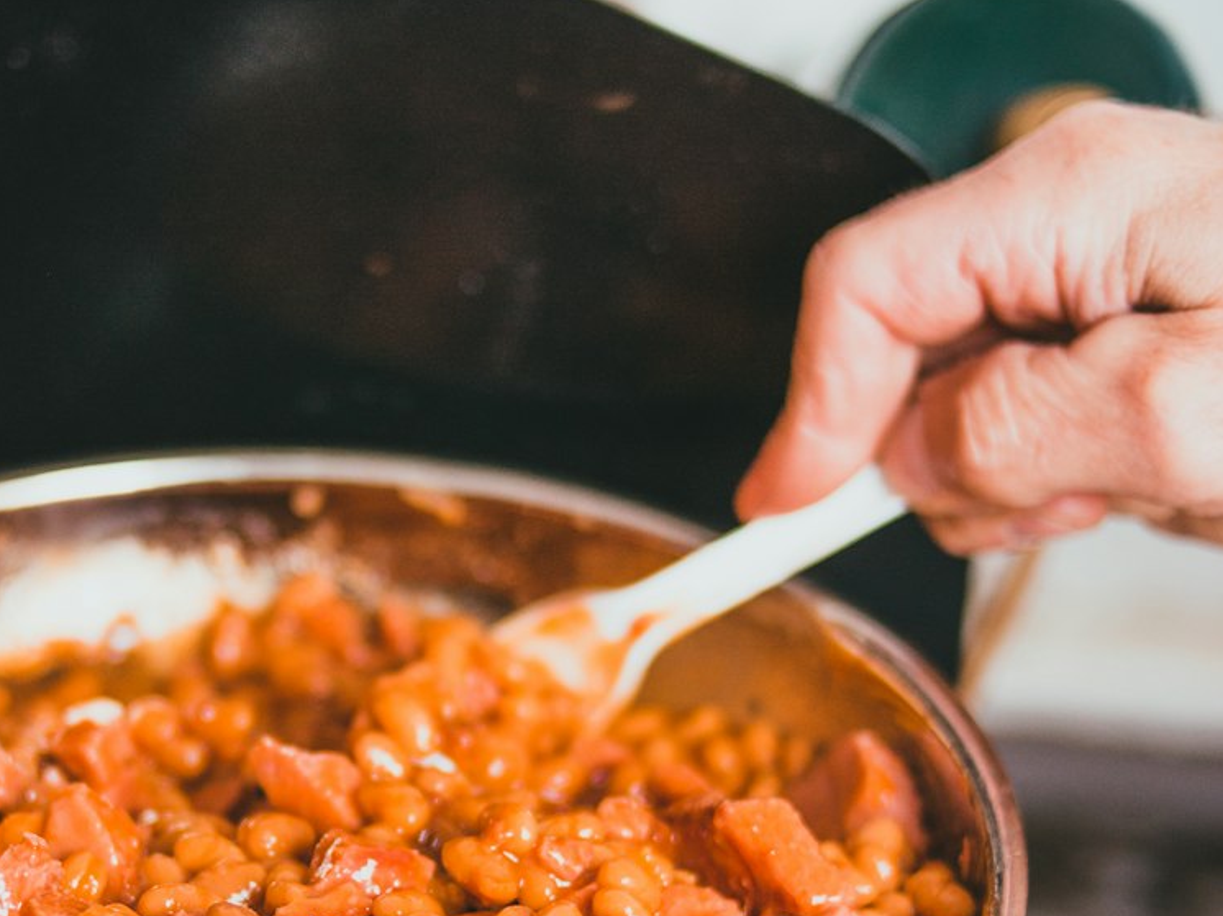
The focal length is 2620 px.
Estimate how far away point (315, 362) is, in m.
0.61
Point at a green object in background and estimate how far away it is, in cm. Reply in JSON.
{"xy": [1005, 63], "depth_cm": 64.0}
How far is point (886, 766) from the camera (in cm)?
49.6
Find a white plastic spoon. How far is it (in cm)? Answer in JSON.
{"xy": [689, 594], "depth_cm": 53.2}
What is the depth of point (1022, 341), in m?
0.51
